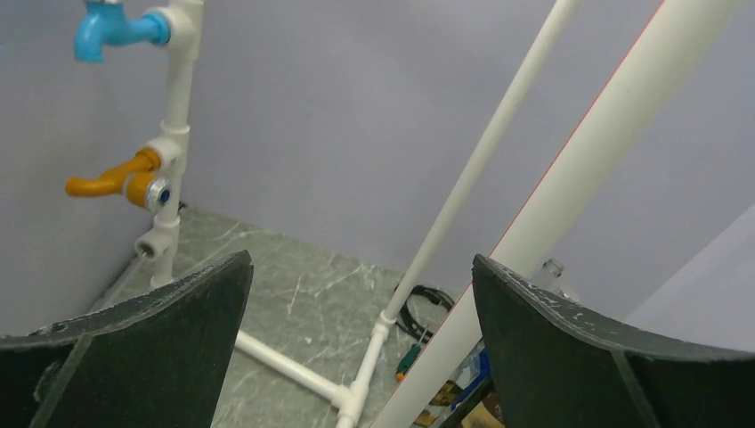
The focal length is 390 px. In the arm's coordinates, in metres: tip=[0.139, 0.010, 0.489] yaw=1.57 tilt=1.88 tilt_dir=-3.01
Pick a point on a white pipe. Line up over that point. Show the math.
White pipe: at (687, 21)
Where the gripper would land: below the picture
Offset right in the picture ≈ 0.086 m
Offset up in the picture ≈ 0.049 m
Picture right, in the arm's axes = (cos(yaw), sin(yaw)) = (cos(1.57), sin(1.57)) = (0.001, 1.000)
Picture up, in the arm's axes = (-sin(yaw), cos(yaw)) = (-1.000, 0.001)
Move = offset right × picture right + offset up × picture up = 0.086 × (0.001, 1.000) + 0.049 × (-1.000, 0.001) = (-0.049, 0.086) m
Goal = tip + move = (0.139, 0.010) + (-0.049, 0.086) = (0.090, 0.096) m
Distance to move = √((-0.049)² + 0.086²) = 0.099 m
Lined up before the move (within 0.02 m)? 0.099 ≥ 0.02, so no
